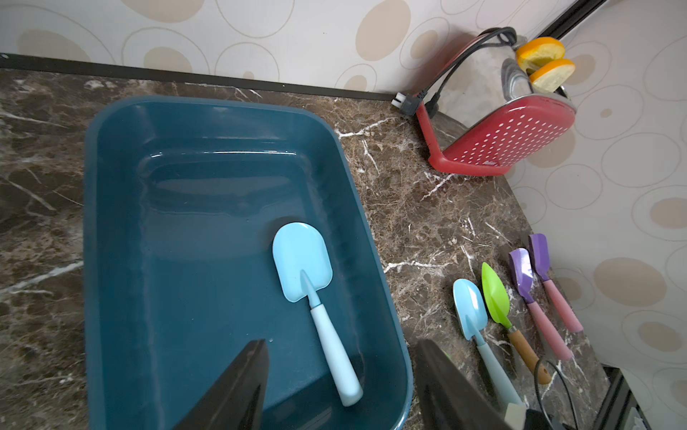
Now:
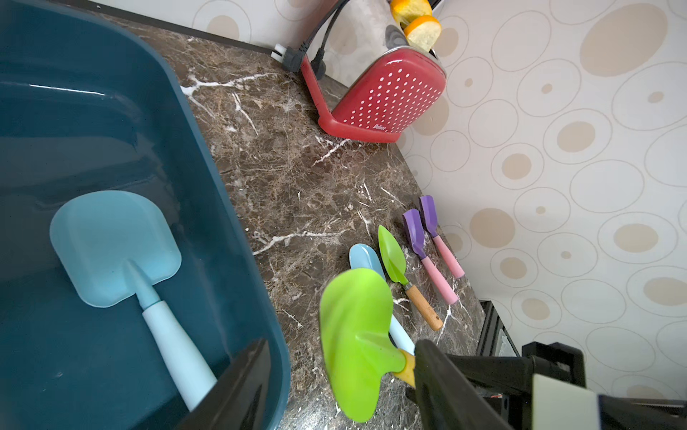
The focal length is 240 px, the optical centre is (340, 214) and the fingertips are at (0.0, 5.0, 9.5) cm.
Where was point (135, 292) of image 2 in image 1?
[307, 294]
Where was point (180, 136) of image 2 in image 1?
[338, 185]
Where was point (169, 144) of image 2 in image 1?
[328, 189]
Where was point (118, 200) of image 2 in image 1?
[302, 229]
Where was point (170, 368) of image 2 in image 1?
[326, 353]
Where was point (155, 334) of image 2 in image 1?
[318, 326]
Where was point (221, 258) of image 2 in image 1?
[360, 278]
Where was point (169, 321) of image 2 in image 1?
[327, 320]
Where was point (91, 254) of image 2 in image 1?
[288, 265]
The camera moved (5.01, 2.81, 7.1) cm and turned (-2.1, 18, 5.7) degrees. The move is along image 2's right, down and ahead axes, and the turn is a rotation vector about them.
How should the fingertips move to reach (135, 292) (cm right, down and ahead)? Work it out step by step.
In image 1: (307, 294)
Lens distortion: small
With the camera's turn undone = (307, 294) rotated by (2.1, -18, -5.7) degrees = (234, 298)
Parallax in x = 234 - 135 = 99 px
Pixels from centre = 234 - 340 = -106 px
Depth = (focal length * move right - pixels from centre * move ahead) / parallax = (240 * 5.01 - (-106) * 7.1) / 99 = (1202.4 - (-752.6)) / 99 = 1955 / 99 = 19.7 cm
Right of the camera ≈ -16.9 cm
Down from the camera ≈ 6.0 cm
Offset = (right, down, depth) - fingertips = (-16.9, 6.0, 19.7) - (0.0, 5.0, 9.5) = (-16.9, 1.0, 10.2) cm
Would closing now pinch that exact spot? no
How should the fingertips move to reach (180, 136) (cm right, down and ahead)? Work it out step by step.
In image 1: (338, 185)
Lens distortion: small
With the camera's turn undone = (338, 185) rotated by (2.1, -18, -5.7) degrees = (256, 178)
Parallax in x = 256 - 180 = 76 px
Pixels from centre = 256 - 340 = -84 px
Depth = (focal length * move right - pixels from centre * move ahead) / parallax = (240 * 5.01 - (-84) * 7.1) / 76 = (1202.4 - (-596.4)) / 76 = 1798.8 / 76 = 23.7 cm
Right of the camera ≈ -15.8 cm
Down from the camera ≈ -7.2 cm
Offset = (right, down, depth) - fingertips = (-15.8, -7.2, 23.7) - (0.0, 5.0, 9.5) = (-15.8, -12.2, 14.2) cm
Would closing now pinch that exact spot? no
